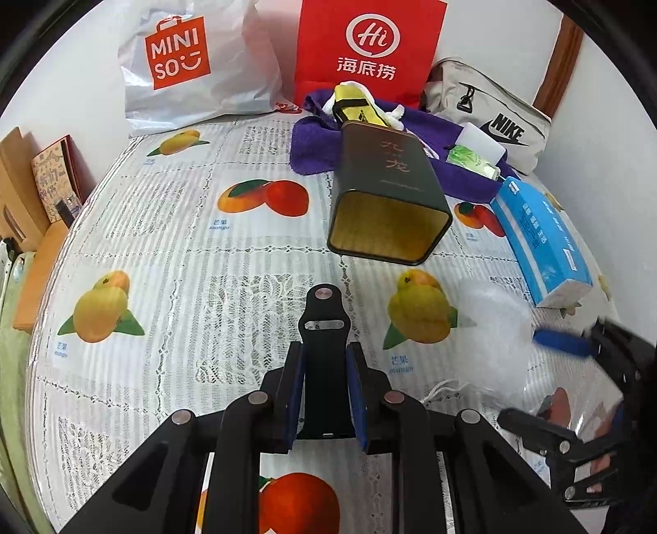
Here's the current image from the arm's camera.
> Could you estimate how far the fruit-print tablecloth at (185, 254) is from the camera? [mm]
Roughly 171 mm from the viewpoint.
> Can you tell how far the dark green tin at (390, 201) is from the camera? [mm]
It's roughly 145 mm from the lens.
> Which of the blue tissue pack at (538, 238) or the white drawstring at (444, 388) is the shorter distance from the camera?
I'd say the white drawstring.
> Is the Nike bag at (492, 110) less than 200 mm from the camera? Reply YES or NO.
NO
> In terms of distance to the camera, which is greater: the spot at pixel (315, 178) or the spot at pixel (419, 333)?
the spot at pixel (315, 178)
> Report the point-to-point distance between the dark green tin at (390, 201) and the Nike bag at (492, 110). [mm]
Looks like 450 mm.
> nearer the camera? the spot at pixel (352, 426) or the yellow pouch at (357, 106)
The spot at pixel (352, 426) is nearer.
